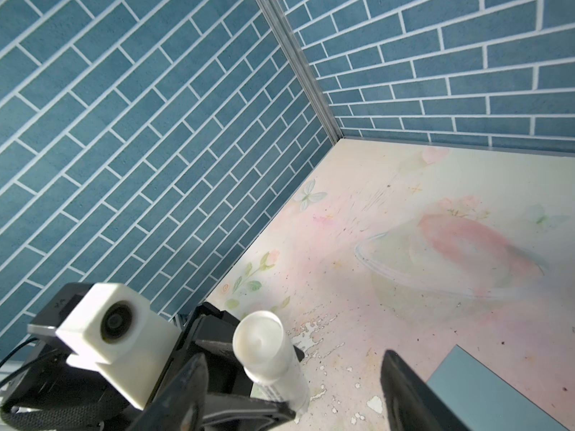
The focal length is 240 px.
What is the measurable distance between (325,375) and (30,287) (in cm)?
64.7

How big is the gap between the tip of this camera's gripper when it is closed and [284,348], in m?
0.018

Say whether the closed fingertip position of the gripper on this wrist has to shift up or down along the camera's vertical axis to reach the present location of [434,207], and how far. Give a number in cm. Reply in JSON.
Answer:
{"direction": "up", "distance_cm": 6.8}

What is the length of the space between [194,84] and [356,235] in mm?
502

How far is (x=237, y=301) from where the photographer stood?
0.608 metres

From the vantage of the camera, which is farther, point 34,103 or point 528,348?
point 34,103

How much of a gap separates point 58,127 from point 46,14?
6.97 inches

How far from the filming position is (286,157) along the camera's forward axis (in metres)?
0.777

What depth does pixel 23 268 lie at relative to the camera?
51.9 centimetres

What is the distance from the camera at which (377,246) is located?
0.473 metres

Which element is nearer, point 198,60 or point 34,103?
point 34,103

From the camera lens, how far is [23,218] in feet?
1.636

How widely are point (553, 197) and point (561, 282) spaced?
0.132 meters

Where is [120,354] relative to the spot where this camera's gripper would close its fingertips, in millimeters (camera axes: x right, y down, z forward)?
(-95, 20, 44)

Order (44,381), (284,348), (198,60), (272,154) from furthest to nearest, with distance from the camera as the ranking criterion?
(272,154), (198,60), (44,381), (284,348)

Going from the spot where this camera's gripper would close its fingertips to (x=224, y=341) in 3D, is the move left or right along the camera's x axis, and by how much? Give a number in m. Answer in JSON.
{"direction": "left", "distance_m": 0.044}

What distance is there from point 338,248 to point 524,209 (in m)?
0.307

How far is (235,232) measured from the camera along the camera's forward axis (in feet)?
2.468

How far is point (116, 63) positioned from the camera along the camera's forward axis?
0.514m

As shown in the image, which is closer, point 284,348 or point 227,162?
point 284,348

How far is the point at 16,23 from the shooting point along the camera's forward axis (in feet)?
1.430

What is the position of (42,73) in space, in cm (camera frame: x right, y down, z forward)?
(-44.9, -24.4, 46.5)

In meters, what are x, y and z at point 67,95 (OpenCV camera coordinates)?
(-0.427, -0.217, 0.487)

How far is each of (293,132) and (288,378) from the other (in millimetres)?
721

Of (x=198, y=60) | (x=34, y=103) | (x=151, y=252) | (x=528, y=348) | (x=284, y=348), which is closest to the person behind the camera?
(x=284, y=348)

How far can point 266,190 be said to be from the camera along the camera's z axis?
769 mm

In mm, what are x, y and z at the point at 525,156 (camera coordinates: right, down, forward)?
(408, -94, 415)
